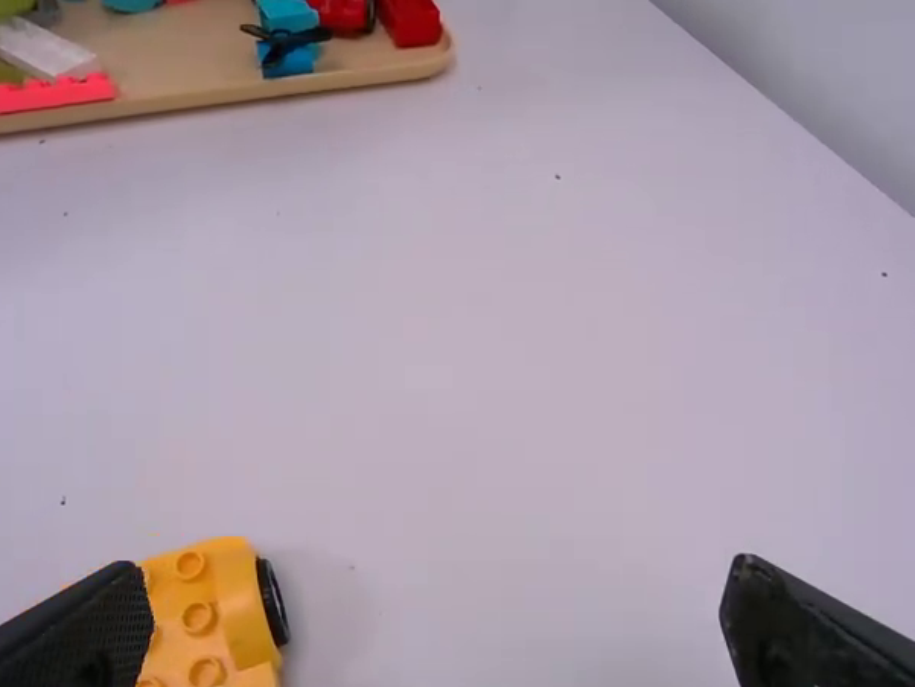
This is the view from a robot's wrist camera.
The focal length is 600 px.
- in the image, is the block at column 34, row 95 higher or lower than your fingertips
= higher
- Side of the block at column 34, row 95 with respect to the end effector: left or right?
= left
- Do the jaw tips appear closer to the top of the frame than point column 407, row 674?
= yes
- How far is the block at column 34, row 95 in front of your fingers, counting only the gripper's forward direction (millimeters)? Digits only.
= 300
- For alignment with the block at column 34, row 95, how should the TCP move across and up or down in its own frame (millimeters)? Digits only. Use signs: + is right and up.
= [-227, 68]
